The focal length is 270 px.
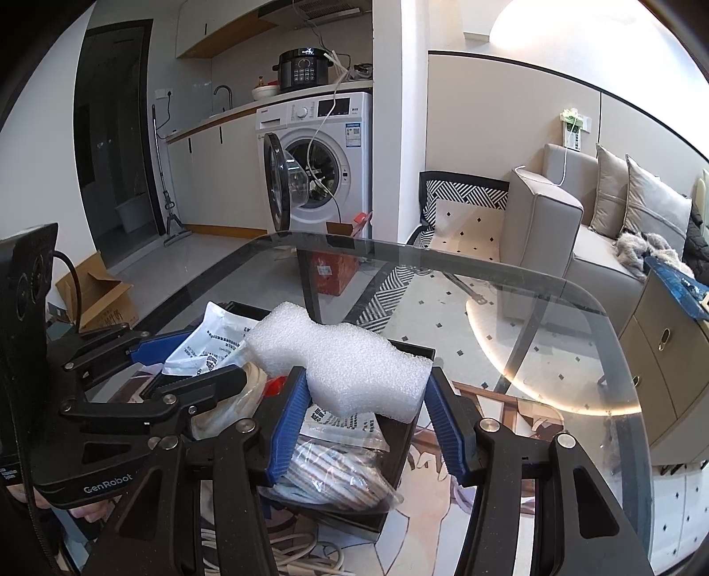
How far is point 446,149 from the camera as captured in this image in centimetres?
133.1

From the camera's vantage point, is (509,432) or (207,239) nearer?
(509,432)

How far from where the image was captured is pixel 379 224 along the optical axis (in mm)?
1210

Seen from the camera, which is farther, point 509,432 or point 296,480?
point 296,480

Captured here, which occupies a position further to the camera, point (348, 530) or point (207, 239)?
point (207, 239)

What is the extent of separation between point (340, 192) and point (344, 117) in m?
0.349

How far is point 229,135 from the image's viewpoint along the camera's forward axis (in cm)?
125.9

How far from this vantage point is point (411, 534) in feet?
0.431

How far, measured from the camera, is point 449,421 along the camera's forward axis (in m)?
0.082

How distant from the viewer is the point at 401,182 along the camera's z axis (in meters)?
1.083

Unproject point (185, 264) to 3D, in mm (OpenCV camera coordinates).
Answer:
(-1182, -274, 1456)

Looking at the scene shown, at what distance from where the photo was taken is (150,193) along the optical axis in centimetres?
157.2

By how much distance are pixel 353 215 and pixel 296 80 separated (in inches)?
30.80

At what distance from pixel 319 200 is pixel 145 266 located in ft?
4.715

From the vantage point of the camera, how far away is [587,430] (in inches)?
6.91

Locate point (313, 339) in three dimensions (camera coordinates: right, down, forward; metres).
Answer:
(-0.026, 0.015, 0.126)

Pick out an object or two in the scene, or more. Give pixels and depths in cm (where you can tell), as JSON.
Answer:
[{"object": "round-cornered glass table", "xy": [576, 354]}, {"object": "pouch", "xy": [208, 341], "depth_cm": 15.7}, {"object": "white foam block", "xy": [346, 363], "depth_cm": 11.4}, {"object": "sofa", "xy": [553, 212], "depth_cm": 66.9}, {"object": "washing machine", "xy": [328, 155], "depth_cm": 106.6}]

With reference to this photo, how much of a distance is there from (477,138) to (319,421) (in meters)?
1.599
